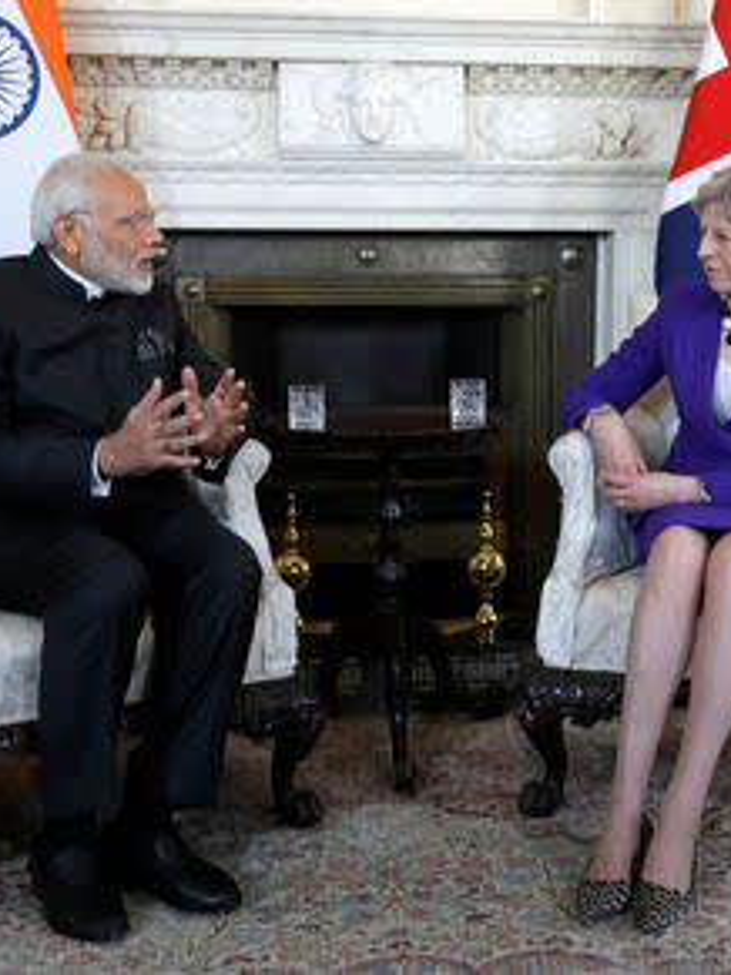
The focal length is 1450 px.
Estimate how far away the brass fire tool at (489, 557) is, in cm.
343.6
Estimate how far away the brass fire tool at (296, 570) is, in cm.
335.3
